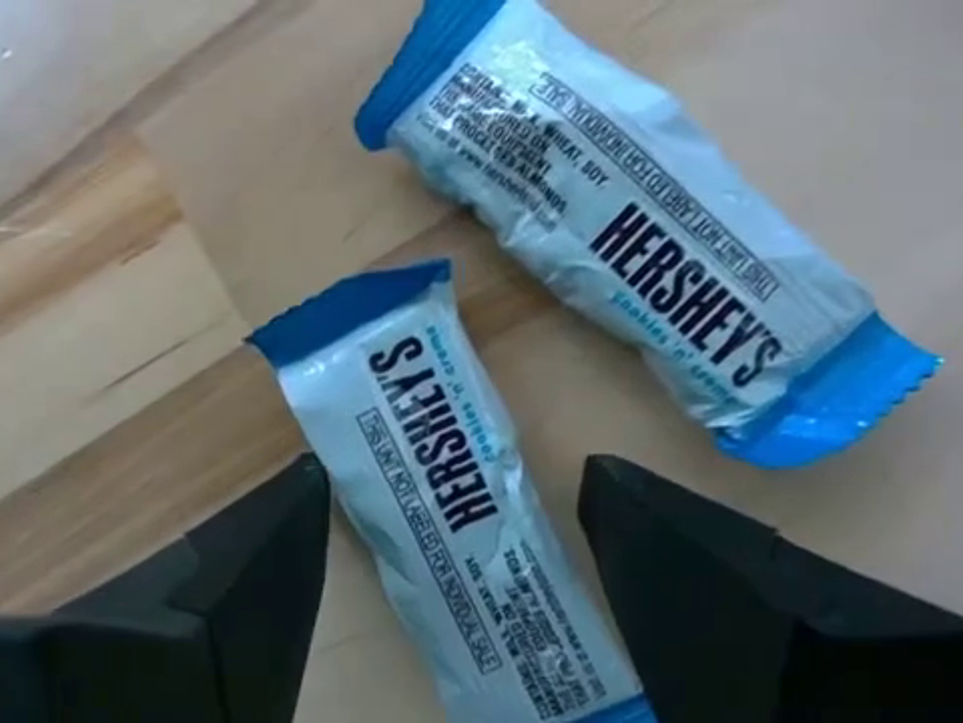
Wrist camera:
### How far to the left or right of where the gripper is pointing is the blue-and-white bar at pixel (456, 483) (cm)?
Left 0.2 centimeters.

